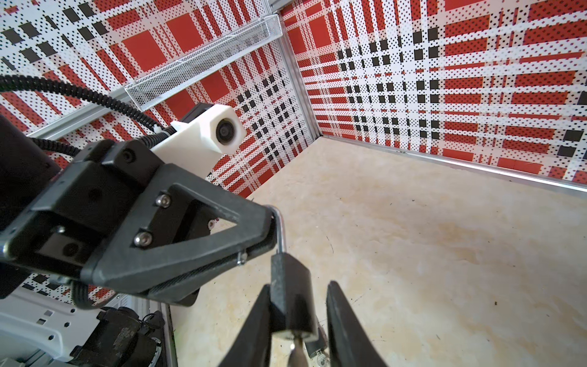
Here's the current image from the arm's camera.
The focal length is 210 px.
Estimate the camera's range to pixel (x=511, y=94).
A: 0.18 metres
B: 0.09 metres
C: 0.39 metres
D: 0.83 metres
C
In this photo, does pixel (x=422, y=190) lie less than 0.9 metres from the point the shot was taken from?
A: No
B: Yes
B
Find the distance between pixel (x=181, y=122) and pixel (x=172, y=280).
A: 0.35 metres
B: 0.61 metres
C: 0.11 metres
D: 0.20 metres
C
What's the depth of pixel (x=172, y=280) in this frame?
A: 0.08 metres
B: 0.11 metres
B
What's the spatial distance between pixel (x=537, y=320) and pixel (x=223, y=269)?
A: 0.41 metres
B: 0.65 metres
A
